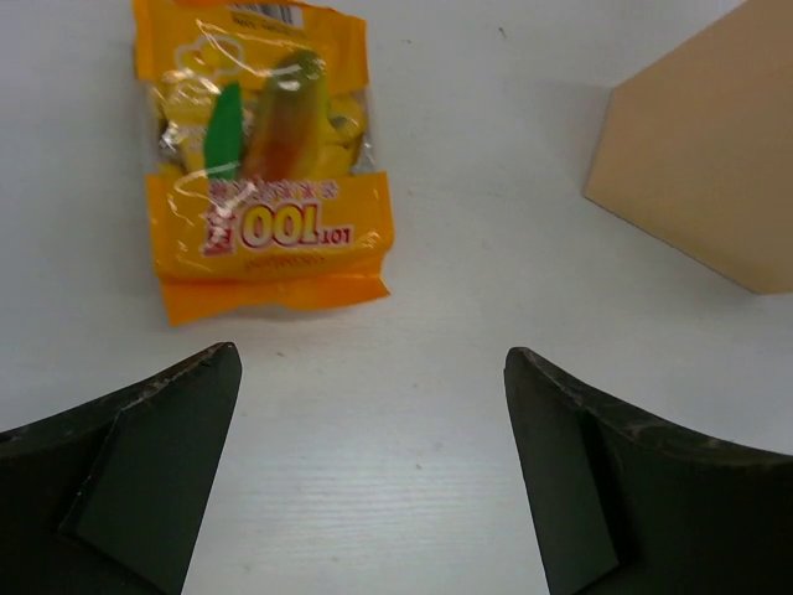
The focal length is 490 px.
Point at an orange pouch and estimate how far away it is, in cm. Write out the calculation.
Position in the image: (268, 191)
Edges: (149, 163), (370, 140)
Size in pixels = sqrt((370 - 149)^2 + (163 - 140)^2) = 222 px
Actual size: about 12.3 cm
Depth = focal length * actual size / size in pixels = 490 * 12.3 / 222 = 27.1 cm
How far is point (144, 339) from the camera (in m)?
0.293
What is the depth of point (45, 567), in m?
0.071
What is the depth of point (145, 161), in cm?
25.0
